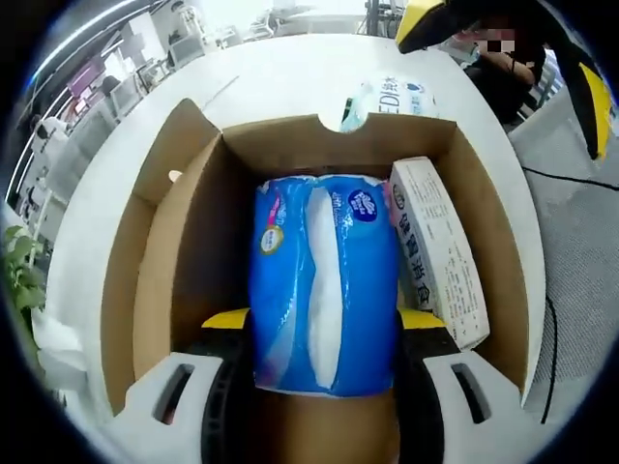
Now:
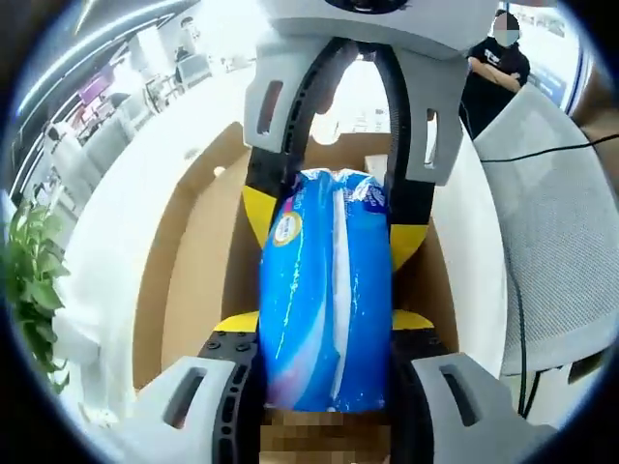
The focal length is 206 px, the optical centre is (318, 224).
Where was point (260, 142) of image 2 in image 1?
moved
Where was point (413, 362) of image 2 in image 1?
on the gripper
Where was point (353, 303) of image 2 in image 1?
moved
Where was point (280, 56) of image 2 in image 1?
out of view
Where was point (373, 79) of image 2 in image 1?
[384, 53]
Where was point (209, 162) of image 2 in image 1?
[161, 165]
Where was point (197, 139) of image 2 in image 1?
hidden
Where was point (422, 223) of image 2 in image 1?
moved
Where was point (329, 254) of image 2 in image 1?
moved
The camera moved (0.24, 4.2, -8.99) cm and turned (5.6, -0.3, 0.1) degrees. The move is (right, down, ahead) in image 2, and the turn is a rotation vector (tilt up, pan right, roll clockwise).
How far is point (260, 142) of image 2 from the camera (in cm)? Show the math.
Match in image 1: it moved, so can't triangulate
Depth by eye ≈ 8.8 cm
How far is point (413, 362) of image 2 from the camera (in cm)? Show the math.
Match in image 1: it moves with the camera, so can't triangulate
Depth by eye ≈ 5.6 cm
